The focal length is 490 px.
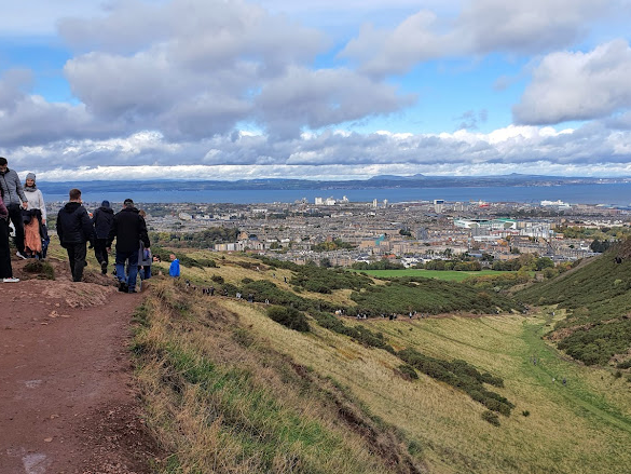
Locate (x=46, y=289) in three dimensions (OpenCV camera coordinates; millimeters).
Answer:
(-5176, 1021, 9322)

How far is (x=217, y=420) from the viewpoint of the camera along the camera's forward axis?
5.74m

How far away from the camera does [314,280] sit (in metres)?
36.4

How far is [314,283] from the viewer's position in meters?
34.7

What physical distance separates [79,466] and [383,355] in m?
17.7

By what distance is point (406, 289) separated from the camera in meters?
41.7

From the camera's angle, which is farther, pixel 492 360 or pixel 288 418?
pixel 492 360

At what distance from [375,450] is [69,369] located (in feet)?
22.6

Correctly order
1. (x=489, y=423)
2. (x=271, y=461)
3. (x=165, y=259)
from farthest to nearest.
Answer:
(x=165, y=259), (x=489, y=423), (x=271, y=461)

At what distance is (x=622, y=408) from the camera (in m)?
21.1

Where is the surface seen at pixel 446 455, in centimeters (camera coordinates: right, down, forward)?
(364, 609, 1375)

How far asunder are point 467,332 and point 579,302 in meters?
16.6

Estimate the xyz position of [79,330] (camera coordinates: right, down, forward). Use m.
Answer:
(-3.81, 1.52, 7.82)

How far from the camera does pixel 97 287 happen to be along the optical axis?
1028cm

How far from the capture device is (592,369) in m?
25.5

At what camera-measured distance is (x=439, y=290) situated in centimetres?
4572

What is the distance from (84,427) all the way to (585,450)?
58.0 ft

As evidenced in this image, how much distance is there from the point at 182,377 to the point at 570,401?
68.8ft

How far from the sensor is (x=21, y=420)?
16.2 feet

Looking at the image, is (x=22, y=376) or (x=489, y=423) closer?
(x=22, y=376)

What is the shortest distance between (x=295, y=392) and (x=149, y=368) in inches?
175

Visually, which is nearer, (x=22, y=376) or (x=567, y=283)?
(x=22, y=376)

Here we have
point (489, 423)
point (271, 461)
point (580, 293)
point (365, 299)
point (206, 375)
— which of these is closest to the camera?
point (271, 461)
